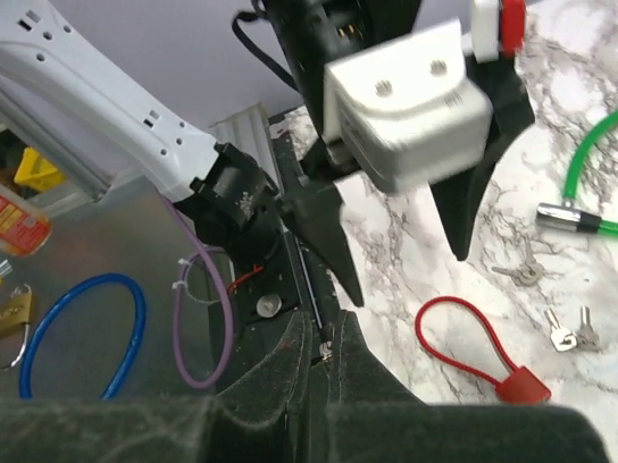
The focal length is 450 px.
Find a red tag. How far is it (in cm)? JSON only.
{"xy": [522, 388], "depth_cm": 36.6}
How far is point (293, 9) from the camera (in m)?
0.210
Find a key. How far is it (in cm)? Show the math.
Position in the image: (587, 339)
Endpoints: (588, 306), (588, 350)
Span in the image = 350 − 306 = 44 px
Physical span ≈ 3.9 cm
Depth = focal length × physical span ÷ span in the image = 450 × 3.9 ÷ 44 = 39.9 cm
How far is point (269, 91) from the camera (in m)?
0.712
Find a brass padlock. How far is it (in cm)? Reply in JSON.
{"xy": [11, 314], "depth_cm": 61.6}
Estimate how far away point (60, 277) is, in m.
0.645
